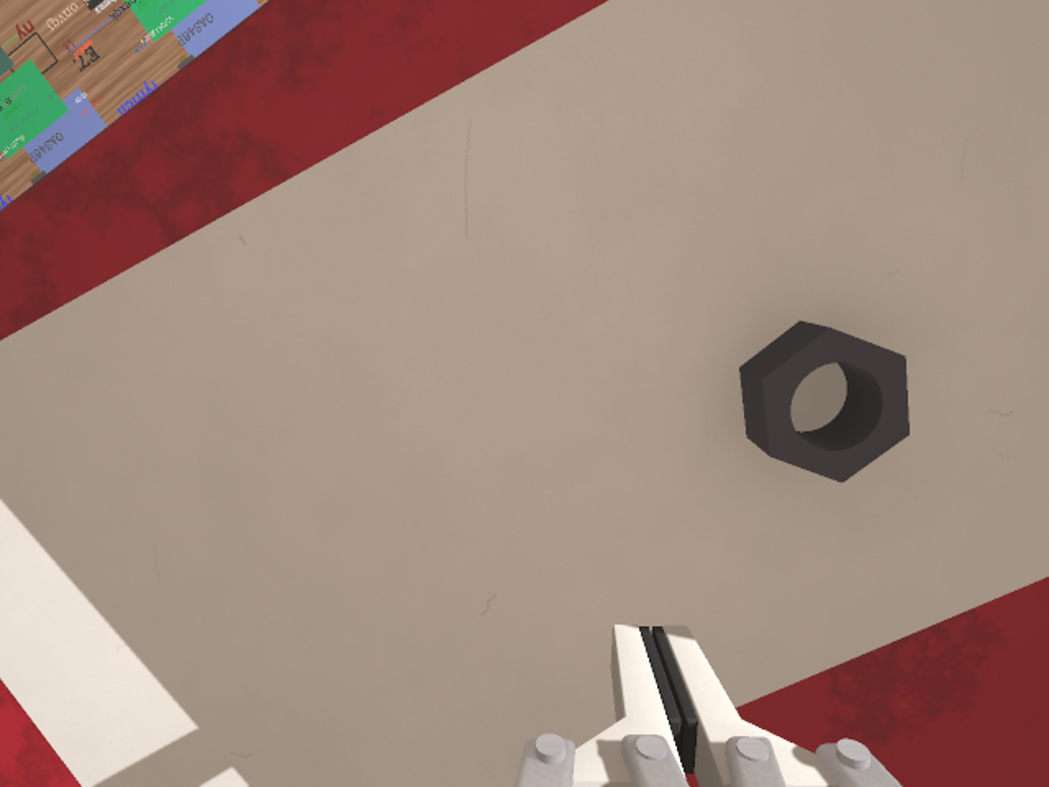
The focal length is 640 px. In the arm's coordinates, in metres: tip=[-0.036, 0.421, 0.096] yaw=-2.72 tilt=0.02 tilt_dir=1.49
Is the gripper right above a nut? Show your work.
Nut: at (859, 415)
Spot straight below the gripper: (610, 516)
Error right in the image ≈ 0.070 m
Error up in the image ≈ 0.038 m
Image right, in the arm's axes = (cos(yaw), sin(yaw)) = (cos(-2.72), sin(-2.72)) = (-0.912, -0.409)
Image up, in the arm's axes = (-sin(yaw), cos(yaw)) = (0.409, -0.912)
Move = error right × image right + error up × image up = 0.070 × (-0.912, -0.409) + 0.038 × (0.409, -0.912) = (-0.048, -0.063) m
New position = tip + move = (-0.036, 0.421) + (-0.048, -0.063) = (-0.084, 0.358) m
Distance to move = √((-0.048)² + (-0.063)²) = 0.079 m
Lined up (within 0.02 m)? 0.079 ≥ 0.02, so no
